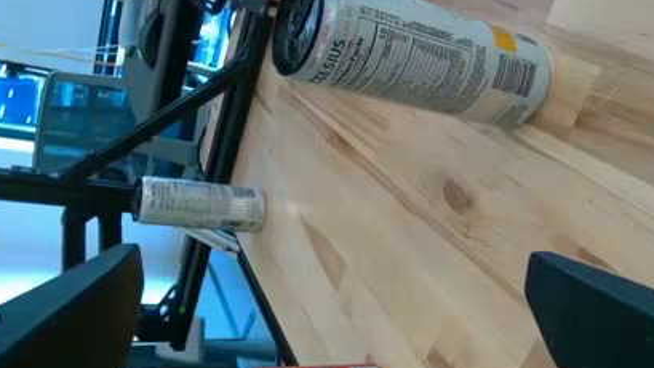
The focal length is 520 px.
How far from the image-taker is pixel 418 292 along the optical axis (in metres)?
0.392

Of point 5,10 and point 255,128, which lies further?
point 5,10

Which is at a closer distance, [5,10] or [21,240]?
[5,10]

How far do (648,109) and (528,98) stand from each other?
6.2 centimetres

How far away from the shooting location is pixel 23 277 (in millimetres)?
3037

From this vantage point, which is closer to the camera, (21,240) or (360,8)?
(360,8)

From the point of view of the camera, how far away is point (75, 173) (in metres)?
0.725

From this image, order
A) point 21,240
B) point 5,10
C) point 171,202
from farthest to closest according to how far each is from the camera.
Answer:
point 21,240 > point 5,10 > point 171,202

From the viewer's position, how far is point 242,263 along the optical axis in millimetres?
715

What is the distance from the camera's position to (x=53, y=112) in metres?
2.500

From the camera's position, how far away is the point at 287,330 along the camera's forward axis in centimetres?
57.3

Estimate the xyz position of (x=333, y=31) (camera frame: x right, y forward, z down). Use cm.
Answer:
(0.2, 24.2, -7.1)

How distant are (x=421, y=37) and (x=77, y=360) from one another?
0.227 metres

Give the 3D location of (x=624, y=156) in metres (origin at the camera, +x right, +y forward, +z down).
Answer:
(0.149, 0.269, -0.014)

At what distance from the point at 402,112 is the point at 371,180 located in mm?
66

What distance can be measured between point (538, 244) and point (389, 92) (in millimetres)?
126

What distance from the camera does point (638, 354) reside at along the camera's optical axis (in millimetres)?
81

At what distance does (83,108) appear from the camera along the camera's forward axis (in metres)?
2.552

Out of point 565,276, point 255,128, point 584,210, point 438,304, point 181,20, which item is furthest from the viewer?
point 181,20

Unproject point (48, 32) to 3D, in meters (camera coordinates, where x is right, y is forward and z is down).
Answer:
(-1.488, 2.655, -0.807)

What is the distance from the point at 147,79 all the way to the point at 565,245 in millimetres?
1071

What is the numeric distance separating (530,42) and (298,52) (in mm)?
146

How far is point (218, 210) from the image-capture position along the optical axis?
2.110 ft
